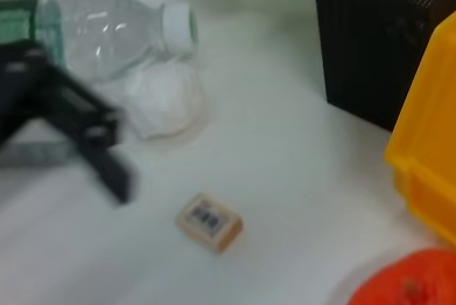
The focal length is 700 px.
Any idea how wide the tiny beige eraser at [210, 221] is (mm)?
37 mm
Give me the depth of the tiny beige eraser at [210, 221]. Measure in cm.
40 cm
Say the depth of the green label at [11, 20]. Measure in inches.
18 in
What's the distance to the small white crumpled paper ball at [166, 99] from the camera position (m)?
0.43 m
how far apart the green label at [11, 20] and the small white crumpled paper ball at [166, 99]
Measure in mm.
118 mm
